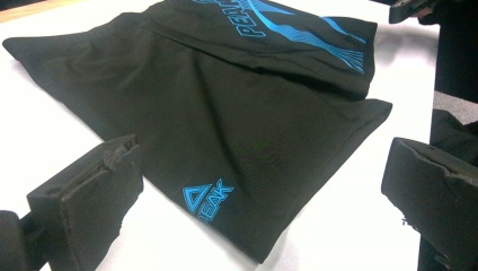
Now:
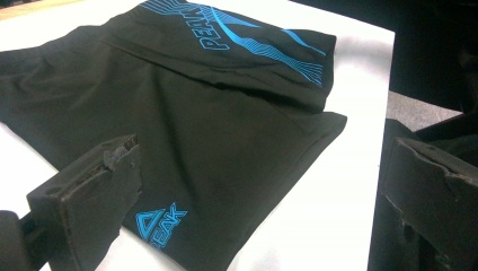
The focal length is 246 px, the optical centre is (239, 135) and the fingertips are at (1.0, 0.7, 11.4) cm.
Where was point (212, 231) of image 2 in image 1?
[258, 208]
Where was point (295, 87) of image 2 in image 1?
[336, 73]
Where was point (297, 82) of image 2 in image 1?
[337, 69]
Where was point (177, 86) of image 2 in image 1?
[217, 70]
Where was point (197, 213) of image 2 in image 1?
[243, 190]
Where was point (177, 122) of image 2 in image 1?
[219, 104]
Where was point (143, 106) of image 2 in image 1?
[185, 88]
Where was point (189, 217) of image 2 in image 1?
[236, 193]
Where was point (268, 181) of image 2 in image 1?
[312, 164]
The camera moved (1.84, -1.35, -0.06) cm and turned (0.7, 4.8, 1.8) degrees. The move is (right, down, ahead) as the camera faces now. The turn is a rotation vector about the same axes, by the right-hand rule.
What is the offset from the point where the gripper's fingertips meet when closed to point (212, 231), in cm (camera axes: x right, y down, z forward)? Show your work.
Same point in image 1: (258, 208)
Lens distortion: small
Without the rotation = (258, 208) rotated by (-0.7, -4.8, -1.8) degrees = (240, 211)
Disparity in x = 240 - 212 = 28 px
Pixels from centre = 240 - 239 = 1 px
Depth = (focal length × move right - pixels from centre × move ahead) / disparity = (246 × 1.84 - 1 × (-0.06)) / 28 = (452.64 - (-0.06)) / 28 = 452.7 / 28 = 16.2 cm
Right of the camera = (x - centre x) × depth / focal length = (212 - 239) × 16.2 / 246 = -1.8 cm
Down from the camera = (y - centre y) × depth / focal length = (231 - 135) × 16.2 / 246 = 6.3 cm
From the fingertips = (right, down, depth) - fingertips = (-1.8, 6.3, 16.2) - (1.0, 0.7, 11.4) = (-2.8, 5.6, 4.8) cm
Is that point where the fingertips would close? no
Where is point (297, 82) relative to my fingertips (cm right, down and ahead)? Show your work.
Same point in image 1: (337, 69)
Lens distortion: small, but the parallax is too slight for a reliable depth
Depth ≈ 27.5 cm
Right of the camera = (x - centre x) × depth / focal length = (297 - 239) × 27.5 / 246 = 6.5 cm
Down from the camera = (y - centre y) × depth / focal length = (82 - 135) × 27.5 / 246 = -5.9 cm
From the fingertips = (right, down, depth) - fingertips = (6.5, -5.9, 27.5) - (1.0, 0.7, 11.4) = (5.5, -6.6, 16.1) cm
Is that point where the fingertips would close? no
